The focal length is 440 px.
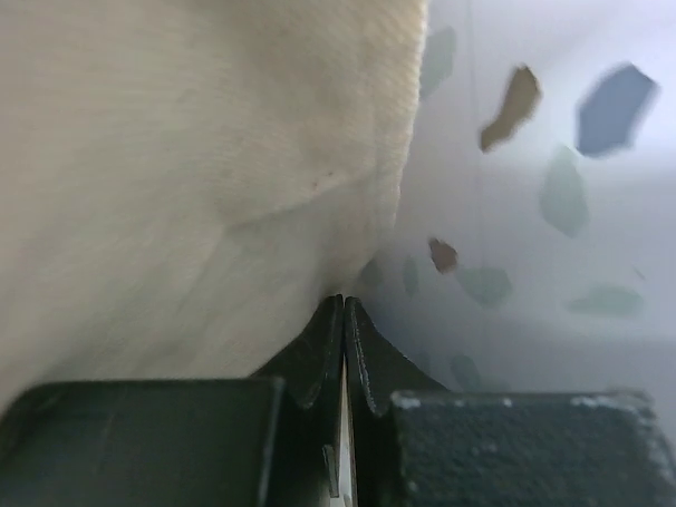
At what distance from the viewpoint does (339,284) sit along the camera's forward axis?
150 mm

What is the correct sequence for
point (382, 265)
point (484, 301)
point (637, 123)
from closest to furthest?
point (637, 123), point (484, 301), point (382, 265)

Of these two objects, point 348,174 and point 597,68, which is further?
point 348,174

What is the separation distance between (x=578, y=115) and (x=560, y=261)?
0.093 ft

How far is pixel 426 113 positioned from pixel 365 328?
59 mm

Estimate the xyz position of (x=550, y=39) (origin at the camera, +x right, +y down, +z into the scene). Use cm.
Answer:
(4.2, -4.3, 8.6)

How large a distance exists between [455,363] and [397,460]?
0.09 metres

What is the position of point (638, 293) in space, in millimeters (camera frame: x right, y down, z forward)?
(52, 7, 74)

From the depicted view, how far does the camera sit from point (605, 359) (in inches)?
3.16

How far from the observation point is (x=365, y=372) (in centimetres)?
8.3

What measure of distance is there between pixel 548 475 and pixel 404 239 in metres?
0.10

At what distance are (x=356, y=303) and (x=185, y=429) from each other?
0.340ft

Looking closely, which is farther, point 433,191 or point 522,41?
point 433,191

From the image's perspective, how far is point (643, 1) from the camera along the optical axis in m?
0.07

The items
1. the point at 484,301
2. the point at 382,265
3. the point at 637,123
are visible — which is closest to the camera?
the point at 637,123

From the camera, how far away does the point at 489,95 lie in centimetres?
9.8

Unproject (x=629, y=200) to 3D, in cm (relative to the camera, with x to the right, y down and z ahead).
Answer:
(5.1, -0.9, 7.5)

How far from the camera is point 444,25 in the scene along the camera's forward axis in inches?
4.30

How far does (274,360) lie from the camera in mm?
90

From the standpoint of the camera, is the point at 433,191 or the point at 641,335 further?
the point at 433,191

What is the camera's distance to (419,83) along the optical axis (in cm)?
11.8

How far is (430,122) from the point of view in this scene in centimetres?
11.5
